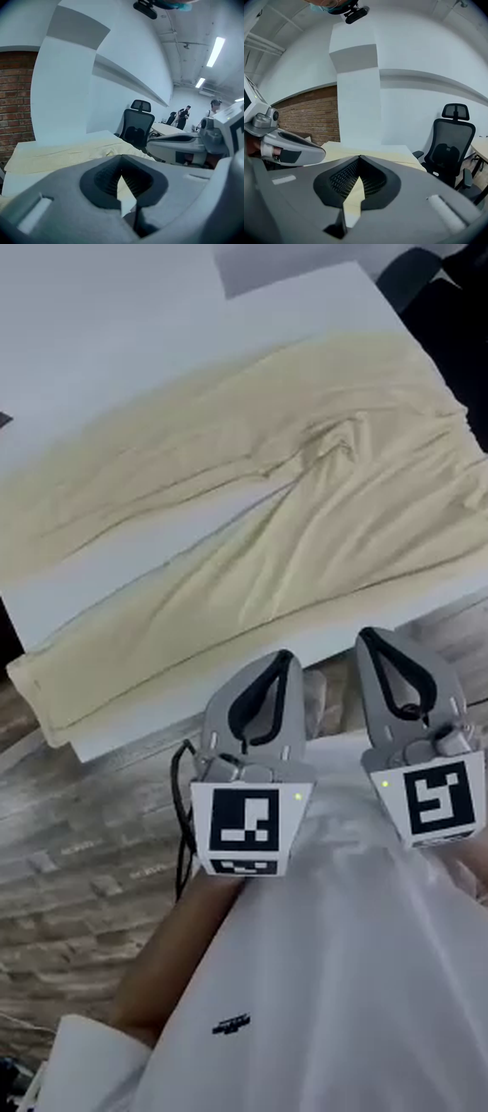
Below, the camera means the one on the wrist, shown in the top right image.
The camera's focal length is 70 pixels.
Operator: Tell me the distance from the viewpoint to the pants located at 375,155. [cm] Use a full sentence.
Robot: Relative to the camera, the pants located at 375,155 sits at a depth of 49.1 cm.
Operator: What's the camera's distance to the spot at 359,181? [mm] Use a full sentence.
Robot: The depth of the spot at 359,181 is 277 mm.
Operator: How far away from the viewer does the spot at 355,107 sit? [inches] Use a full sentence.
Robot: The spot at 355,107 sits 24.9 in from the camera.
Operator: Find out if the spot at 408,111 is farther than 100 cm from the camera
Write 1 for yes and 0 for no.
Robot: 0
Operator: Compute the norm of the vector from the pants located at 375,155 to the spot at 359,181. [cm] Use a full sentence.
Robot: From the pants located at 375,155 to the spot at 359,181 it is 23.7 cm.
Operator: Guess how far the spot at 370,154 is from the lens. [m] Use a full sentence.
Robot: The distance from the camera to the spot at 370,154 is 0.505 m.
